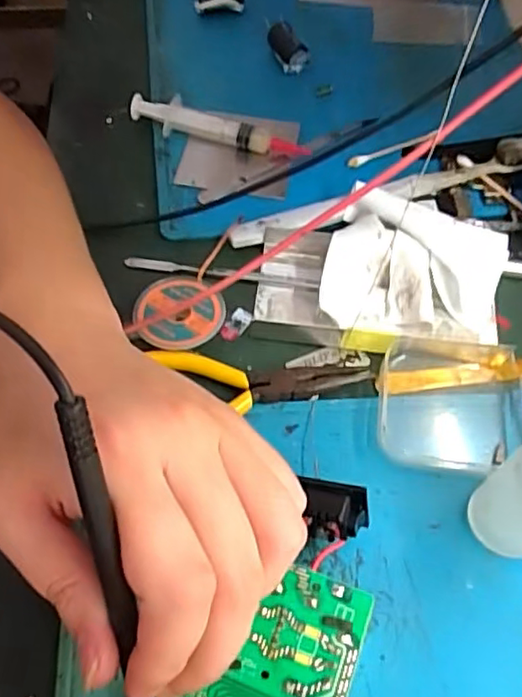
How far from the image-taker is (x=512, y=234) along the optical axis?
1.146 feet

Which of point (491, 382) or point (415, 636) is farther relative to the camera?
point (491, 382)

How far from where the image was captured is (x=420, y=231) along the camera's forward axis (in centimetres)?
33.0

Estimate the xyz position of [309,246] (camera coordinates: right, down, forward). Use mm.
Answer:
(26, -55, 343)

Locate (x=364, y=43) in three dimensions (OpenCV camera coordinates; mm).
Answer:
(69, -208, 448)

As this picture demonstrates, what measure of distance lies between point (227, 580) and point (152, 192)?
0.853ft

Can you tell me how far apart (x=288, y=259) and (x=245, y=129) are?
0.09 meters

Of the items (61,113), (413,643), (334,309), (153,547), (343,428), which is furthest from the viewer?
(61,113)

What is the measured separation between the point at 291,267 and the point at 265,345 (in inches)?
2.00

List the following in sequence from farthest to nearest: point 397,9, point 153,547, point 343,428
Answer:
point 397,9
point 343,428
point 153,547

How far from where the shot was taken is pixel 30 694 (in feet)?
0.70

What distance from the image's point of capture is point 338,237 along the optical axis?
32.9 cm

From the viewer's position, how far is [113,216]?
0.35 metres

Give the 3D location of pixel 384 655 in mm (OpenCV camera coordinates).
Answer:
(49, 122, 230)

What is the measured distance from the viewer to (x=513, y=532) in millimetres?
239

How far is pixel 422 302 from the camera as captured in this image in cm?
31.0

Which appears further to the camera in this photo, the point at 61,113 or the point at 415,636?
the point at 61,113

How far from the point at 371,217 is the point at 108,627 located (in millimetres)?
247

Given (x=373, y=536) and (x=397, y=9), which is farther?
(x=397, y=9)

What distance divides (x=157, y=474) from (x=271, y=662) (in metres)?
0.10

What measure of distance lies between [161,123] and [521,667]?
34.8 cm

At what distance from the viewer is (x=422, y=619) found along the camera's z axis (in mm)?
240

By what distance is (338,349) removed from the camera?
0.31 m
